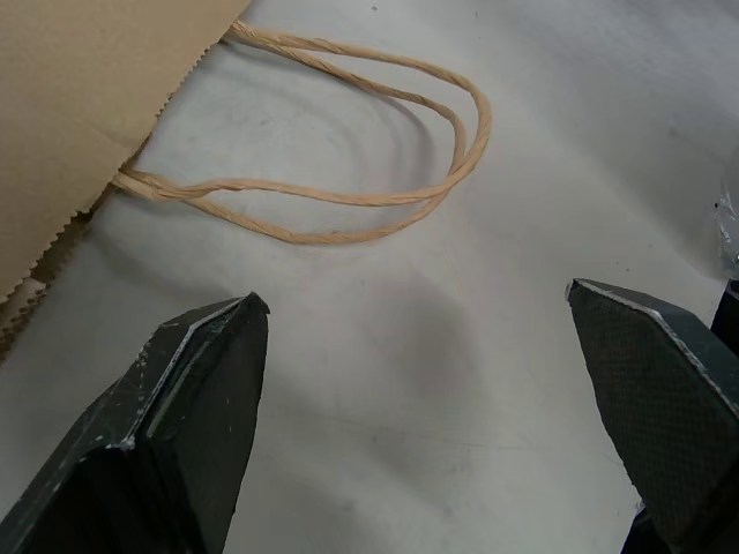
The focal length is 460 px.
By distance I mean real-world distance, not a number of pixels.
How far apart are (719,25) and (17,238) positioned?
0.38 m

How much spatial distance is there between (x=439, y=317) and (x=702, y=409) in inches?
2.96

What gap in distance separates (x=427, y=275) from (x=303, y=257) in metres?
0.04

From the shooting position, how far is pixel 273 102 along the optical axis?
14.2 cm

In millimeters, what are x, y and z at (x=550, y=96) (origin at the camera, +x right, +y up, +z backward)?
(76, 78, -192)

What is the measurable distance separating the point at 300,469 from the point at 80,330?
0.06 m

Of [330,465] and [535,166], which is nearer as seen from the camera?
[330,465]

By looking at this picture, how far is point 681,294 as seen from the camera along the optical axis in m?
0.17

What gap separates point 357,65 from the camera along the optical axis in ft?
0.52

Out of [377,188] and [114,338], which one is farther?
[377,188]

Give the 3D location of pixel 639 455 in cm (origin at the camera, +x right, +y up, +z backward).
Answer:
(4.4, -2.9, -7.4)

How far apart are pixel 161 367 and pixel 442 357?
0.265 ft

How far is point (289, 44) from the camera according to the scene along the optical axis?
6.04 inches

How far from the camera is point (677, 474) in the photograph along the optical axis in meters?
0.07

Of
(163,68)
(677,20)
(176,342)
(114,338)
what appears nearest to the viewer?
(176,342)

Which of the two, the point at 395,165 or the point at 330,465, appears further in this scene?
the point at 395,165

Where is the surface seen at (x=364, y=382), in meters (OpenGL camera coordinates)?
(-0.002, -0.027, -0.118)

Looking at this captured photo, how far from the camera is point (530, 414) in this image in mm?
128

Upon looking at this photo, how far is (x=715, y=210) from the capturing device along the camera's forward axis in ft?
0.65

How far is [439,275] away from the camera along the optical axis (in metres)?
0.14

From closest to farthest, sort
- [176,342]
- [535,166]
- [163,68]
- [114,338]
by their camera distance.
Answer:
1. [176,342]
2. [114,338]
3. [163,68]
4. [535,166]

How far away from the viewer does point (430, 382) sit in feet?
0.41

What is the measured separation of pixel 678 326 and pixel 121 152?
0.13 meters
